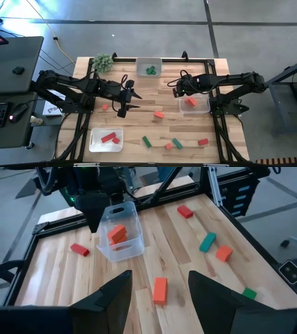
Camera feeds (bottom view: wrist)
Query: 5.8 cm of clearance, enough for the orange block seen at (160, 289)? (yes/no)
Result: Yes
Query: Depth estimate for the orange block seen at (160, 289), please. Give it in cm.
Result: Around 36.6 cm
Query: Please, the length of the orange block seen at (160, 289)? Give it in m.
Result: Around 0.066 m
